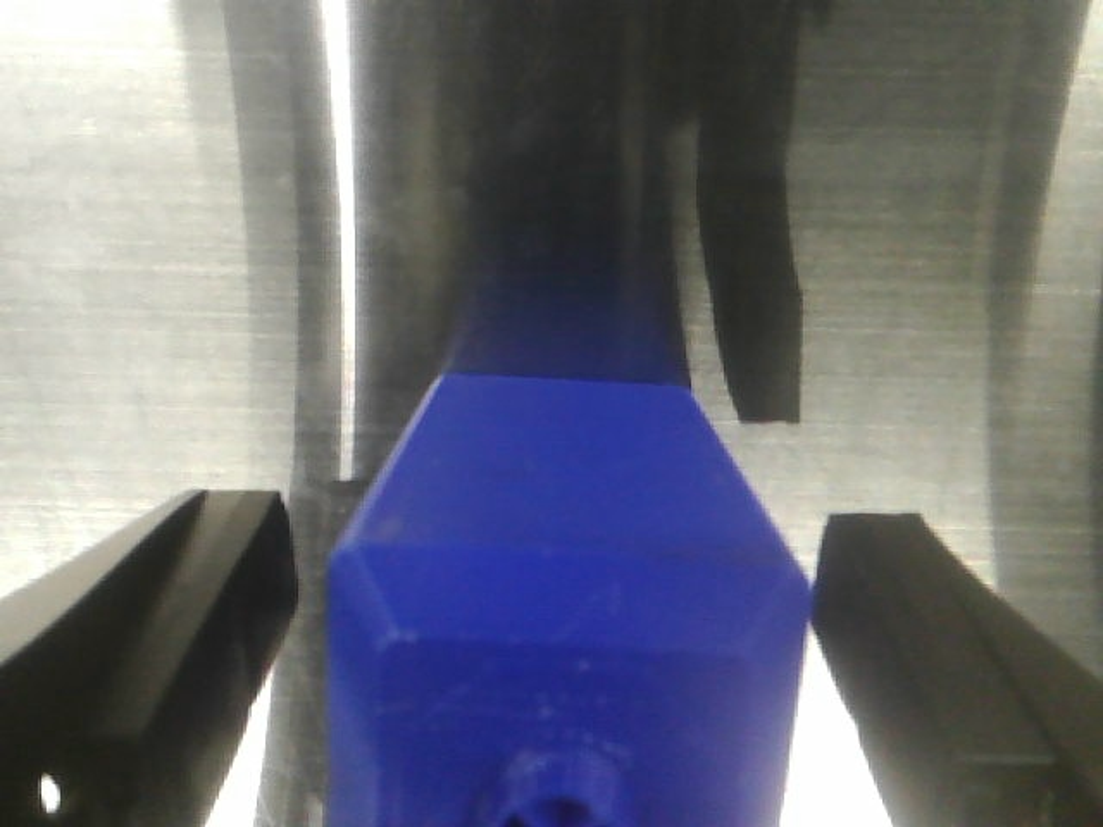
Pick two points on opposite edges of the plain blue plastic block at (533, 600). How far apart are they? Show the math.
Physical span ≈ 4.6 cm
Edges: (329, 599), (807, 603)
Span in the image = √((807 - 329)² + (603 - 599)²) = 478 px
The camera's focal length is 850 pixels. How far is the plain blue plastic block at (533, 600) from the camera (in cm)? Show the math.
Distance from the camera = focal length × physical span / span in the image = 850 × 4.6 / 478 = 8.2 cm
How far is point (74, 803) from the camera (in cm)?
7.2
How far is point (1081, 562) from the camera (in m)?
0.151
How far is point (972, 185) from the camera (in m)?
0.136
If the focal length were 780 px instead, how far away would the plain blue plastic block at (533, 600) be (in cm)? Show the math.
Distance from the camera = focal length × physical span / span in the image = 780 × 4.6 / 478 = 7.5 cm
